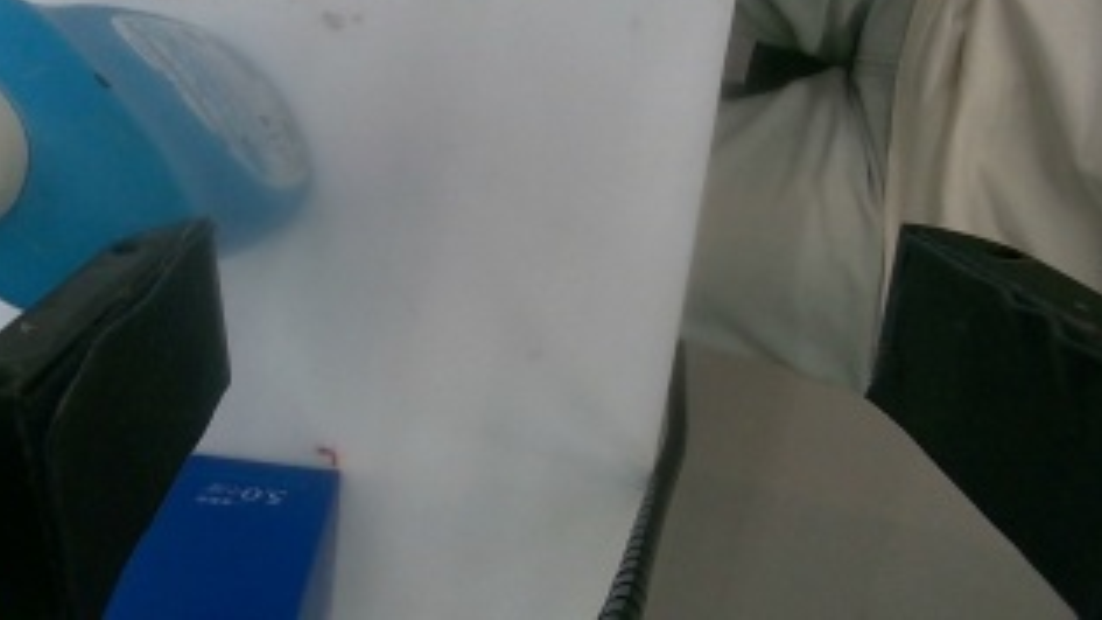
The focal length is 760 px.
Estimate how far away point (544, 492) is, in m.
0.34
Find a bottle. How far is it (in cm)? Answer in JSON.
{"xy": [26, 131], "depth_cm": 14.3}
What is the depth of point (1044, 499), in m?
0.07
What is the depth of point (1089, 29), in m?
0.36
